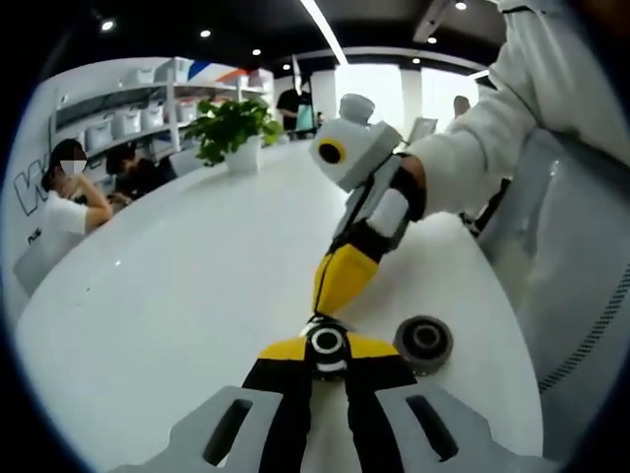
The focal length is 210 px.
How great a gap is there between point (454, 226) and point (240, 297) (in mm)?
297

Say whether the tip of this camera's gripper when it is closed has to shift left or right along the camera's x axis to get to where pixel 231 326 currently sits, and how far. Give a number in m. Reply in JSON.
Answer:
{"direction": "left", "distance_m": 0.078}

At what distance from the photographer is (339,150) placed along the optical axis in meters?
0.170

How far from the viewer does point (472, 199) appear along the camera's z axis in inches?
7.66

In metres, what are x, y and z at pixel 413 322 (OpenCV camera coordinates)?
(0.063, 0.056, 0.126)

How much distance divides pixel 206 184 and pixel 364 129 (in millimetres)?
650

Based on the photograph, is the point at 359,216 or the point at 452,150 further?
the point at 452,150

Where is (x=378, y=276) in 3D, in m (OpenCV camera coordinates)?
(0.055, 0.034, 0.195)

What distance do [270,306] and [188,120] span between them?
8.743ft

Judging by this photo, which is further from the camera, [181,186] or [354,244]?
[181,186]

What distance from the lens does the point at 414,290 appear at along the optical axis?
174mm

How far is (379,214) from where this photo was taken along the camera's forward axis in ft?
0.429

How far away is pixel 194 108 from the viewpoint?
1.821 meters

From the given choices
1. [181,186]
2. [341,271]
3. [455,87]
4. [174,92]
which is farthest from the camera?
[455,87]

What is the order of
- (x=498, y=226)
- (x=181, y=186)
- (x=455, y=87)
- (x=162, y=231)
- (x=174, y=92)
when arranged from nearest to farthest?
(x=498, y=226) < (x=162, y=231) < (x=181, y=186) < (x=174, y=92) < (x=455, y=87)

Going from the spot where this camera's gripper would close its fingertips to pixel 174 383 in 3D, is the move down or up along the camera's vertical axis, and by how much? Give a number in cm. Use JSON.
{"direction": "down", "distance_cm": 4.9}

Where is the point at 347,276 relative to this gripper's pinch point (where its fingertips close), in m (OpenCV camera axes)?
(0.013, -0.036, 0.015)

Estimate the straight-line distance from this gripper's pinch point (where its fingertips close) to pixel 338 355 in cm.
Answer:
1.2

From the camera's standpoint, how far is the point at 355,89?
155.29 inches

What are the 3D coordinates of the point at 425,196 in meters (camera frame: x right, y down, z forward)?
(0.100, -0.043, 0.181)

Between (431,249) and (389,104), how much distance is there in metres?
5.146

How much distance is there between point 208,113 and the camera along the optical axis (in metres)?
0.567

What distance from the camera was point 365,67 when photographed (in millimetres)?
3590

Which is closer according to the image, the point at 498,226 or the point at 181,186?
the point at 498,226

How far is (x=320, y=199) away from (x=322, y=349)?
30.1cm

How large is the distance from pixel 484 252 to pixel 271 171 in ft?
2.017

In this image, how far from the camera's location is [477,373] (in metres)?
0.093
